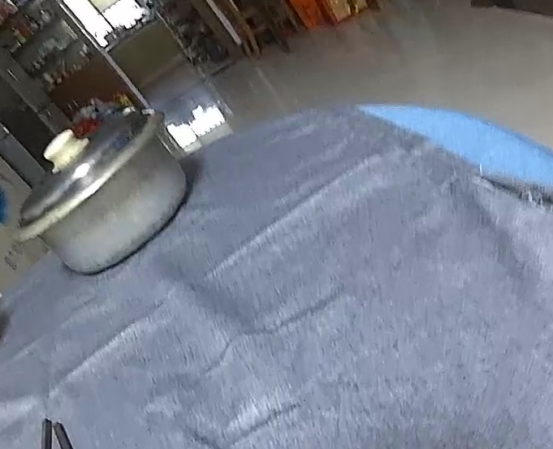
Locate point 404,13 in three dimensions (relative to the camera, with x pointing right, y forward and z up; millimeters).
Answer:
(920, 3269, 1555)

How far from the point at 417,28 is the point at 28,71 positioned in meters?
3.287

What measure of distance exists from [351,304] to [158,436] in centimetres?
14.5

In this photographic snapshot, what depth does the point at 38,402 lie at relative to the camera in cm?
39.1

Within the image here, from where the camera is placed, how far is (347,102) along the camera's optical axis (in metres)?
2.337

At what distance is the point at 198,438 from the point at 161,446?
0.029m

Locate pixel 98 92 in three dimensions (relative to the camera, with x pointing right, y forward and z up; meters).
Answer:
(-1.565, 4.362, 1.315)

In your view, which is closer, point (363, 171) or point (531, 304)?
point (531, 304)

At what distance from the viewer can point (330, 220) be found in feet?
1.262

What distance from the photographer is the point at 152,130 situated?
0.510m

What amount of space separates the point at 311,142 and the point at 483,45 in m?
2.134

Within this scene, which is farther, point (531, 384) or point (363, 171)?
point (363, 171)

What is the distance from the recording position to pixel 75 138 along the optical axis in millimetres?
529

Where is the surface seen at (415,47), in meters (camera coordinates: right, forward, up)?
(0.765, 2.581, 1.017)

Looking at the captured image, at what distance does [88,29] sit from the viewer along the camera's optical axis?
441.8 centimetres

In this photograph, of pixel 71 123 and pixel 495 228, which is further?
pixel 71 123

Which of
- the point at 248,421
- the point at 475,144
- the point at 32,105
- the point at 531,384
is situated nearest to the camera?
the point at 531,384

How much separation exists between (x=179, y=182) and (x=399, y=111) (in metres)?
0.249

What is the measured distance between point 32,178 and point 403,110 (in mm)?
2652

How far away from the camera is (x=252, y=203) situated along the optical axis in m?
0.474

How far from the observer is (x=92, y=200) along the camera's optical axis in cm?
47.8

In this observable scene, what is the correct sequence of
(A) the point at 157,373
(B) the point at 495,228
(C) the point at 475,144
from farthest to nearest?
(C) the point at 475,144, (A) the point at 157,373, (B) the point at 495,228

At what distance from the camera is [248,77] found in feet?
12.136
